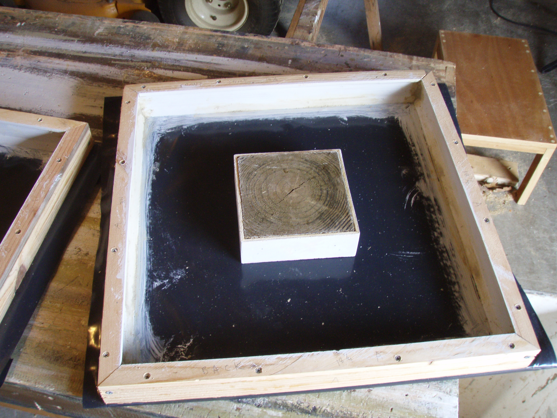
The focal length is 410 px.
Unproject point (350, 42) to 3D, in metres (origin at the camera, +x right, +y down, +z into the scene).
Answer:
(0.47, -1.08, 2.65)

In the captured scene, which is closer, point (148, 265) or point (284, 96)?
point (148, 265)

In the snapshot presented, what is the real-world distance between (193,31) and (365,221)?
0.92 metres

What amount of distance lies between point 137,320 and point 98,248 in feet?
0.76

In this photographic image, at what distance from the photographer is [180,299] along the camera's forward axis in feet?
2.81

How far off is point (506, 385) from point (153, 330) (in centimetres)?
126

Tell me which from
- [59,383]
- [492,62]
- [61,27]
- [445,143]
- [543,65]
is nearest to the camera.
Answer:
[59,383]

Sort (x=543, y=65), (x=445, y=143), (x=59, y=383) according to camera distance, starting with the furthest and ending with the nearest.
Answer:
(x=543, y=65) > (x=445, y=143) > (x=59, y=383)

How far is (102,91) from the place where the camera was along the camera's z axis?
1271mm

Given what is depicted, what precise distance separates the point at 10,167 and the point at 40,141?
11 centimetres

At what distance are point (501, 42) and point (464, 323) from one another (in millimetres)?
1687

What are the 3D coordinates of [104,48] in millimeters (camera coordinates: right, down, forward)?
(-583, -537, 1365)

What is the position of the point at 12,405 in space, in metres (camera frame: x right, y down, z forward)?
(-0.62, 0.46, 0.96)

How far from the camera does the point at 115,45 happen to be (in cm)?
137

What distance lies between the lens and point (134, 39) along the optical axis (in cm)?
139

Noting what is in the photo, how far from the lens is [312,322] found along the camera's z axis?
2.69 ft

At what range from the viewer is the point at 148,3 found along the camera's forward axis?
216 cm

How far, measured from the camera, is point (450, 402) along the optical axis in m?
0.83

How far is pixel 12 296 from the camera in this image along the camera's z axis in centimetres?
82

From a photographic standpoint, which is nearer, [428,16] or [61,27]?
[61,27]

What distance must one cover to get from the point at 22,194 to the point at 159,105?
0.42 meters

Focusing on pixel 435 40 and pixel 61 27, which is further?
pixel 435 40

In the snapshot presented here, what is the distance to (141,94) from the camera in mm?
1084
